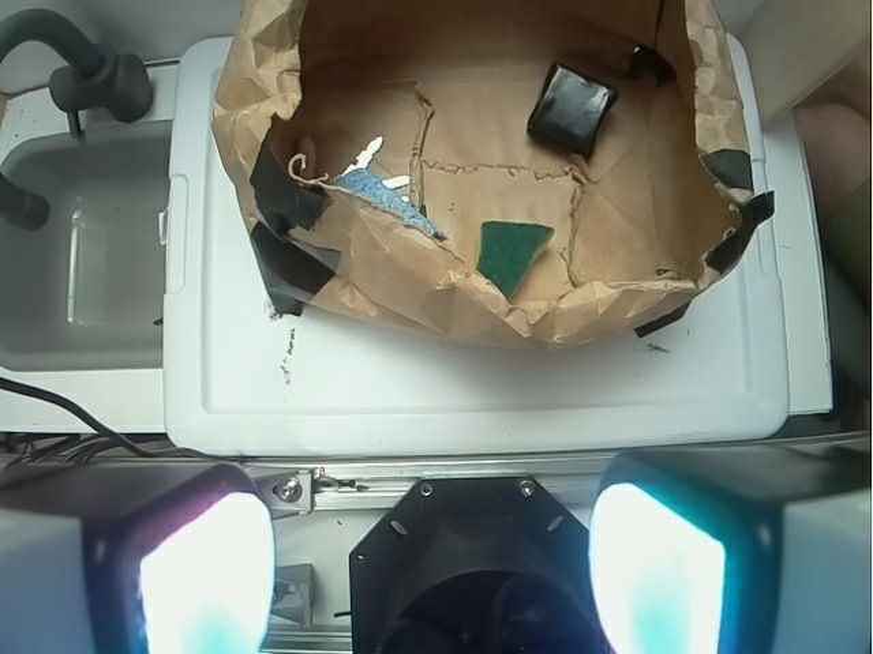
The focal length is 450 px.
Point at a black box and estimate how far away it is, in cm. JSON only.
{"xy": [573, 106], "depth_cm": 27.5}
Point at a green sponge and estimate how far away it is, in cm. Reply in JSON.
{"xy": [513, 252], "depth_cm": 27.1}
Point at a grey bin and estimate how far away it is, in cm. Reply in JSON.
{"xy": [82, 252], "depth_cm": 32.2}
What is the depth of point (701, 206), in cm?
25.9
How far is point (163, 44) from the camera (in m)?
0.320
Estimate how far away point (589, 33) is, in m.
0.287
